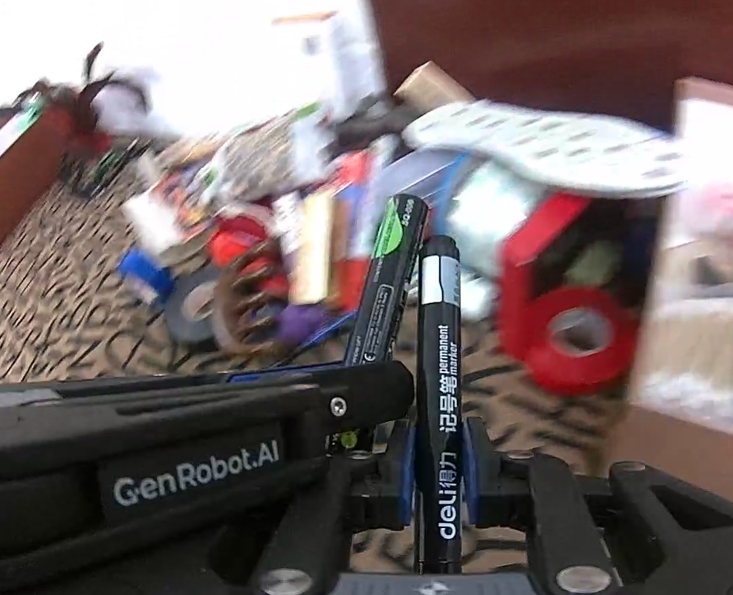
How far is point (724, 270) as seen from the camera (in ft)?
0.879

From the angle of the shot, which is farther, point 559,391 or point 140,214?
point 140,214

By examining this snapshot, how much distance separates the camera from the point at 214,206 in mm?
425

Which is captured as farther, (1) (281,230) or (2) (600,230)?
(1) (281,230)

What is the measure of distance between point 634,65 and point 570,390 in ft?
0.775

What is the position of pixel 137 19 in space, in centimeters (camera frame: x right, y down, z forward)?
(-28.9, -33.4, 50.1)

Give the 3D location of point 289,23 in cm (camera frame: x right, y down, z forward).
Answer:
(-7.8, -25.2, 41.5)

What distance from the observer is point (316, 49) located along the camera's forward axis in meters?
0.423

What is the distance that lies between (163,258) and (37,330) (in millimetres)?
178

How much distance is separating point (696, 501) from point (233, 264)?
34.3cm

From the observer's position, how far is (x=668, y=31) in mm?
265

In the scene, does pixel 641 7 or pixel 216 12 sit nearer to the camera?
pixel 641 7

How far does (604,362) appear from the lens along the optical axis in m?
0.271

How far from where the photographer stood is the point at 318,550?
0.211ft

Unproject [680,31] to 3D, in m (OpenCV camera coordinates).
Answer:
(0.205, -0.187, 0.260)

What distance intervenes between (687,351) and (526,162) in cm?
14.4

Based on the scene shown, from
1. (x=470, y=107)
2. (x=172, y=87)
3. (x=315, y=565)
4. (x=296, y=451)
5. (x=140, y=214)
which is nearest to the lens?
(x=315, y=565)

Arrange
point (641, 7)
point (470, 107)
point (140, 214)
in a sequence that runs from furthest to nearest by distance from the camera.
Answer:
point (140, 214) > point (470, 107) > point (641, 7)

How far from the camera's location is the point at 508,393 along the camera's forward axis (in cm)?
29.2

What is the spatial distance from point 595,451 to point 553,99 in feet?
0.870

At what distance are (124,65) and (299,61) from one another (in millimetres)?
306

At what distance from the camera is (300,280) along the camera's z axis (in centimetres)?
35.6

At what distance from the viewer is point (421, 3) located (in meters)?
0.348
